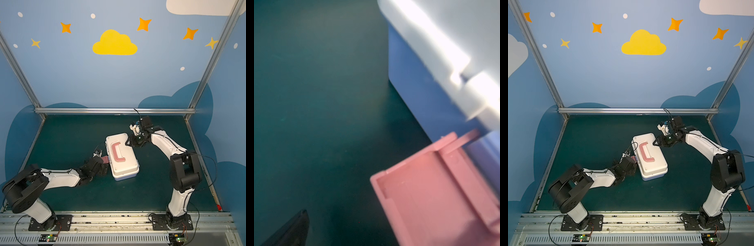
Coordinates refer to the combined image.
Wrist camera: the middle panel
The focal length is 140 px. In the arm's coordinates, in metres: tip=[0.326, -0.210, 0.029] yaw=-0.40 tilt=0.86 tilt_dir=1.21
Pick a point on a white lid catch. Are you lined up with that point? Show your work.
White lid catch: pixel (481, 91)
Going straight down, the gripper lands at: (376, 209)
Error right in the image ≈ 0.045 m
Error up in the image ≈ 0.046 m
Image right, in the arm's axes = (cos(yaw), sin(yaw)) = (cos(-0.40), sin(-0.40)) = (0.921, -0.389)
Image up, in the arm's axes = (-sin(yaw), cos(yaw)) = (0.389, 0.921)
Move = error right · image right + error up · image up = 0.045 · (0.921, -0.389) + 0.046 · (0.389, 0.921) = (0.059, 0.025) m
New position = tip + move = (0.326, -0.210) + (0.059, 0.025) = (0.385, -0.185) m
Distance to move = √(0.059² + 0.025²) = 0.064 m
Lined up (within 0.02 m)? 0.064 ≥ 0.02, so no
